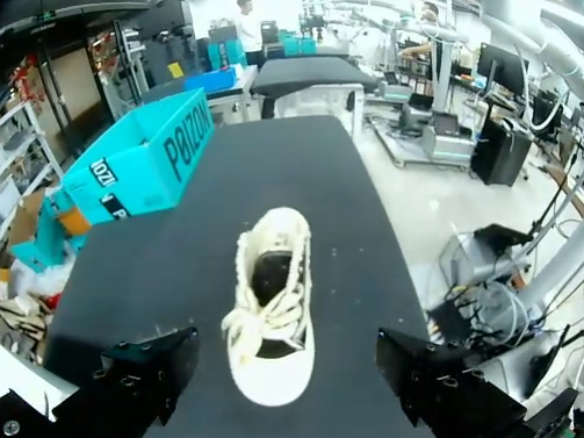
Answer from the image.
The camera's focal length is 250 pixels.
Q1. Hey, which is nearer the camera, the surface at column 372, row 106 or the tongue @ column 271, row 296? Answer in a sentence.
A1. Of the tongue @ column 271, row 296 and the surface at column 372, row 106, the one nearer the lens is the tongue @ column 271, row 296.

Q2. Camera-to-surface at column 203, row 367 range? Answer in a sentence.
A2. From the lens, the surface at column 203, row 367 is about 25cm away.

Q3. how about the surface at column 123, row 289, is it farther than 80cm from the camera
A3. no

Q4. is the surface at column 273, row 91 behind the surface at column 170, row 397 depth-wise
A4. yes

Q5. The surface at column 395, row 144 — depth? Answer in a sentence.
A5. The image puts the surface at column 395, row 144 at a depth of 198cm.

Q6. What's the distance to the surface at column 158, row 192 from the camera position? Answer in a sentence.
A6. Along the camera's viewing axis, the surface at column 158, row 192 is 44cm out.

